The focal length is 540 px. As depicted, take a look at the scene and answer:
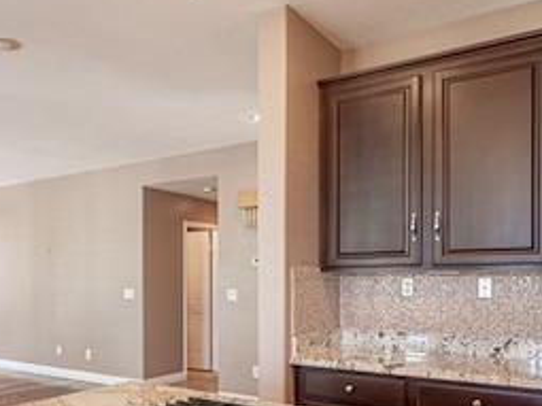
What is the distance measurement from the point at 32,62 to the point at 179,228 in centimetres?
357

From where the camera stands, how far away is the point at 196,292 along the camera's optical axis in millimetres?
7649

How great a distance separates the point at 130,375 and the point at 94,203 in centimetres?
220

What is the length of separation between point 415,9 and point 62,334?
5705 mm

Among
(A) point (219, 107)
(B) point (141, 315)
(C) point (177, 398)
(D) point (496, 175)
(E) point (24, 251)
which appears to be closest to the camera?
(C) point (177, 398)

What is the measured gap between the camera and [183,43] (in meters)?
3.32

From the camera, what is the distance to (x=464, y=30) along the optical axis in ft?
10.7

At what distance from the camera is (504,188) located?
2.79 m

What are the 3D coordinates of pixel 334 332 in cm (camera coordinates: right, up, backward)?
(36, -80, -327)

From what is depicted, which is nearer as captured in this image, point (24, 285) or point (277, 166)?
point (277, 166)

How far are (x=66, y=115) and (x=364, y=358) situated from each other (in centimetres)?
323

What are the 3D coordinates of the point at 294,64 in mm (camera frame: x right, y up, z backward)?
(89, 691, -3024)

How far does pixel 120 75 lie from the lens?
3.77 metres

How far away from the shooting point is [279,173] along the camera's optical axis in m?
2.86

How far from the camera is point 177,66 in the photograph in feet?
12.0

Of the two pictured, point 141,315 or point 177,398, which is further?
point 141,315

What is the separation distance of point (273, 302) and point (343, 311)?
754 mm

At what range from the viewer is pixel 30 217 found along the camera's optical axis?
7.25 metres

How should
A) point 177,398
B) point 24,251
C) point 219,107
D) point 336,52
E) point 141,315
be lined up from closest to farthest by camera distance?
1. point 177,398
2. point 336,52
3. point 219,107
4. point 141,315
5. point 24,251

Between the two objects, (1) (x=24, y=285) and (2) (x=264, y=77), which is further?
(1) (x=24, y=285)

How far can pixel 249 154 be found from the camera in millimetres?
5624

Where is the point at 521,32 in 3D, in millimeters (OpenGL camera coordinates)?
(1200, 799, -3039)

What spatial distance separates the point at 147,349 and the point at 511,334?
425 centimetres
